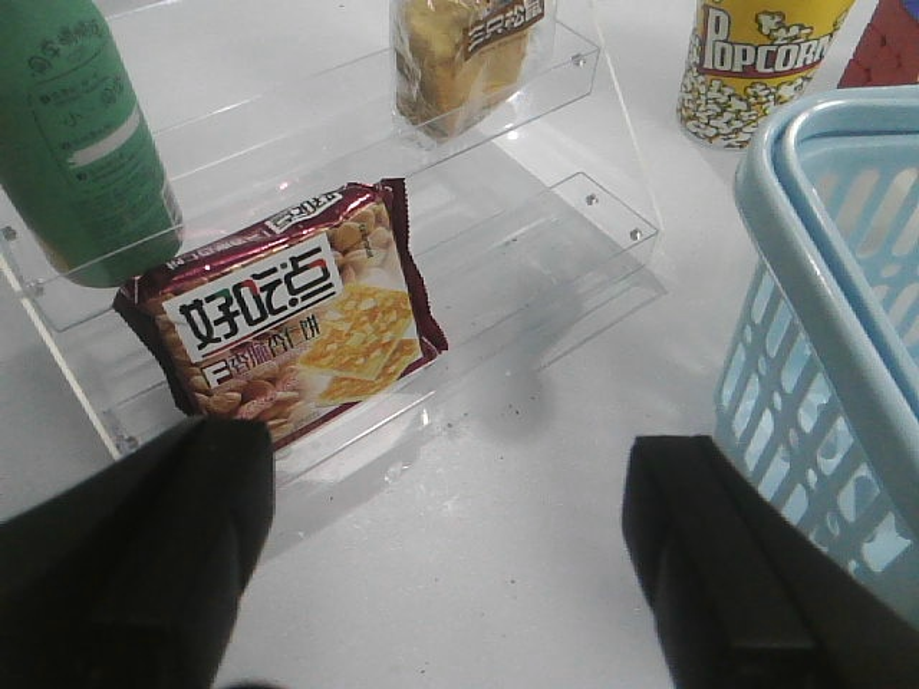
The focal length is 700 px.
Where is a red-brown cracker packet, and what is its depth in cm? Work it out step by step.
Position in the image: (287, 323)
Opposite edges: (167, 379), (417, 270)
Span in the image = sqrt((417 - 167)^2 + (379 - 270)^2) = 273 px
Real span ≈ 13.8 cm
Distance = focal length * real span / span in the image = 700 * 13.8 / 273 = 35.4 cm
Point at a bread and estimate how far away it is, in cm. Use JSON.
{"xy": [463, 53], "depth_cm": 37.5}
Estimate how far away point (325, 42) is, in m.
0.684
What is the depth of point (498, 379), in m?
0.435
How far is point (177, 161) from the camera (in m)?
0.565
